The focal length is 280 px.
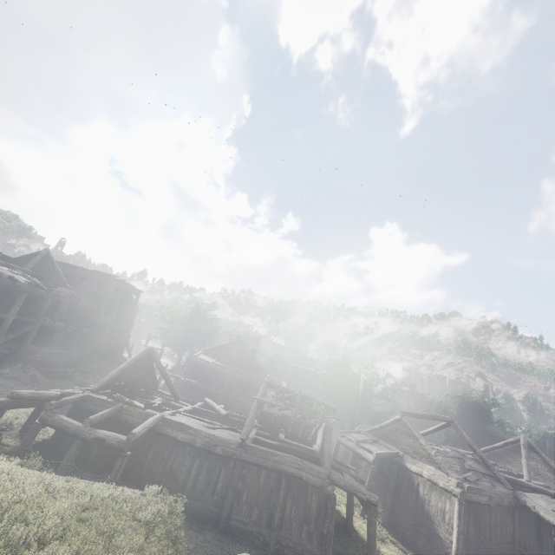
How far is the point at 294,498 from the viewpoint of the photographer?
13352 millimetres

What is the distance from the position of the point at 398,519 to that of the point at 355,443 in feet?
16.4

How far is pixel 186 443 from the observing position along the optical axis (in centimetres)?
1433

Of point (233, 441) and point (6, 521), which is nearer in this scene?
point (6, 521)

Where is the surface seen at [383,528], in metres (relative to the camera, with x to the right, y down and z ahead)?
(7.18, 16.98, 18.77)

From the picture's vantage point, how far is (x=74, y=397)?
47.6 feet

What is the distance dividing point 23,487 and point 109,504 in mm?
1867

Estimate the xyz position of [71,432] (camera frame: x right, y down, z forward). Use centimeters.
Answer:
(-936, 704, 1262)

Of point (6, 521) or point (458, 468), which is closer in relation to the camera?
point (6, 521)

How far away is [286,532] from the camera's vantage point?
12.8 m

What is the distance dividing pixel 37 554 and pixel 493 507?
76.4 ft

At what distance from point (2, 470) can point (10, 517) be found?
205cm

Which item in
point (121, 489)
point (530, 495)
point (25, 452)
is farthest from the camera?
point (530, 495)

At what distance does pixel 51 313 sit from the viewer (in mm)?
26750

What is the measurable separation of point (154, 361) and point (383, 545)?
61.8 feet

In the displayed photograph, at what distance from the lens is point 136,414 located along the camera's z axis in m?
14.9

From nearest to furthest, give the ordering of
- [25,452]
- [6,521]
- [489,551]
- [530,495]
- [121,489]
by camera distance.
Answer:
[6,521], [121,489], [25,452], [489,551], [530,495]

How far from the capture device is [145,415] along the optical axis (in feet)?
48.8

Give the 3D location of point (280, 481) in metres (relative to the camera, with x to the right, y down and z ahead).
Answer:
(0.15, 9.98, 13.56)

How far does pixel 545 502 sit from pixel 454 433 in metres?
20.8

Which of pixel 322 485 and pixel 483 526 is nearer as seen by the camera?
pixel 322 485

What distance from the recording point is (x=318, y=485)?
13438mm

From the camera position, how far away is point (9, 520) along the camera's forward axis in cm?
520
